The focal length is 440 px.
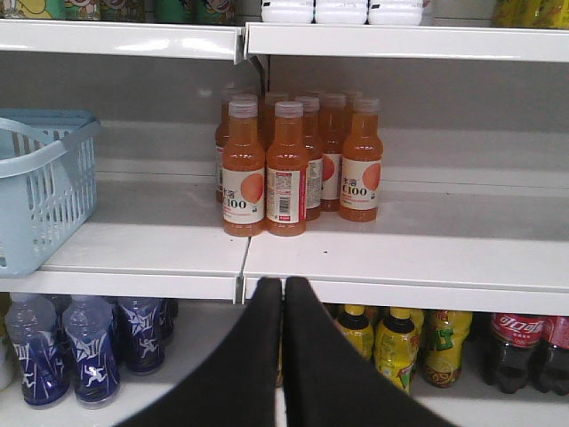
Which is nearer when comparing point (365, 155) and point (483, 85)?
point (365, 155)

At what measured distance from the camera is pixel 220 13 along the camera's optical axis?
27.43 inches

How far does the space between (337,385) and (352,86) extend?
0.79 metres

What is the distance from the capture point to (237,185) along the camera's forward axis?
24.82 inches

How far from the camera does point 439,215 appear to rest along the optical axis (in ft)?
2.48

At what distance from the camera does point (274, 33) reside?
0.45m

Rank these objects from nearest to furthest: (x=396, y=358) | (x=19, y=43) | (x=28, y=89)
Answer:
1. (x=19, y=43)
2. (x=396, y=358)
3. (x=28, y=89)

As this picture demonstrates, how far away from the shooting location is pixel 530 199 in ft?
2.75

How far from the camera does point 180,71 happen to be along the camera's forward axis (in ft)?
2.66

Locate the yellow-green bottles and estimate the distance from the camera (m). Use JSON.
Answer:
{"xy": [396, 342], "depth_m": 0.662}

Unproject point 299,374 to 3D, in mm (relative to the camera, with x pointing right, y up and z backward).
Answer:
(3, -30, -75)

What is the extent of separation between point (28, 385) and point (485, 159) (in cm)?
88.4

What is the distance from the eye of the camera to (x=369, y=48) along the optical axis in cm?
44.5

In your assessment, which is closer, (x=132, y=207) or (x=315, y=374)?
(x=315, y=374)

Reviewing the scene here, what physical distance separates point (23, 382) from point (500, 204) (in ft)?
2.84

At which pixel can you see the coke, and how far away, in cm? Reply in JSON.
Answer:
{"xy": [518, 347], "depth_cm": 73.3}

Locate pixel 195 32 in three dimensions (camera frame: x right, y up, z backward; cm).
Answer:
(-8.8, 17.0, -44.9)

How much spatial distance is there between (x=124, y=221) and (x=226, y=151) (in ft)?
0.69

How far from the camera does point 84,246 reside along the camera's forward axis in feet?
2.02
